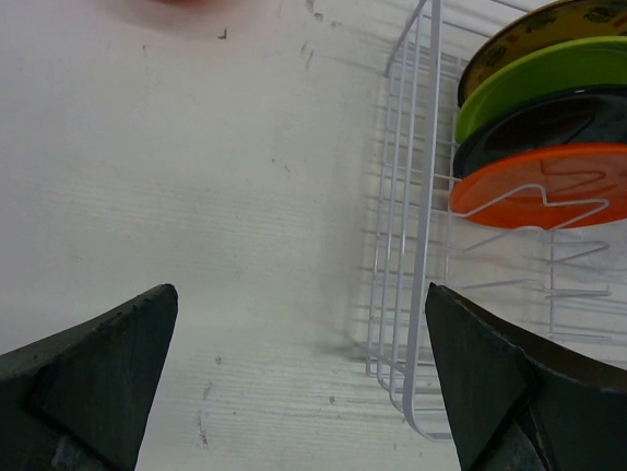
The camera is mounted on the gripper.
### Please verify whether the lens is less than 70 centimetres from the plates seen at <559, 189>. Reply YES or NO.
YES

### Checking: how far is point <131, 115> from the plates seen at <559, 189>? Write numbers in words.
thirty-one centimetres

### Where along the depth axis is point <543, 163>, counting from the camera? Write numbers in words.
twenty-seven centimetres

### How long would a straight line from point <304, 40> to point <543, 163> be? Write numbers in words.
twenty-one centimetres

